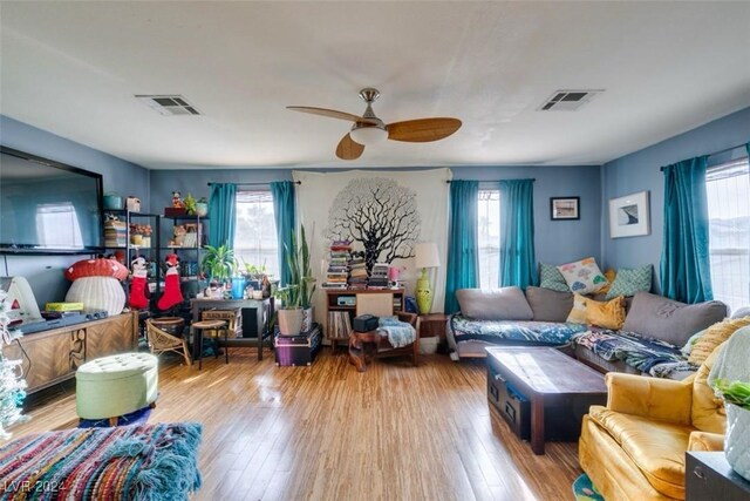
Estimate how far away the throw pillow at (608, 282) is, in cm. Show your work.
Edges: (612, 268), (600, 295)
Real size ≈ 37.8 cm
Size in the image = √((612 − 600)² + (295 − 268)²) = 30 px
Focal length ≈ 320 px
Distance from the camera = focal length × real size / size in the image = 320 × 37.8 / 30 = 403.2 cm
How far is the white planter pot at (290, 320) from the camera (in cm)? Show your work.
Edges: (290, 308), (290, 336)
Real size ≈ 32.3 cm
Size in the image = 336 − 308 = 28 px
Distance from the camera = focal length × real size / size in the image = 320 × 32.3 / 28 = 369.1 cm
